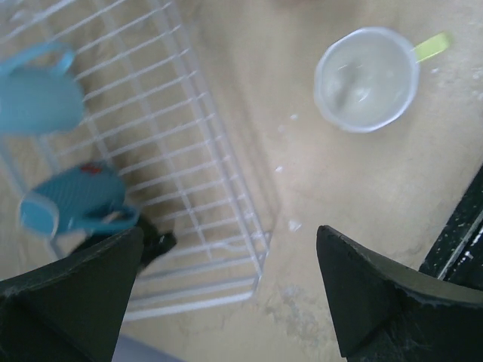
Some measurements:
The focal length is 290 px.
The forward offset of the mug seen at 41,98 from the gripper's fingertips along the approach axis is 20.6 centimetres.
Measured left/right from the fingertips, the mug seen at 41,98 sits 21.6 centimetres to the left.
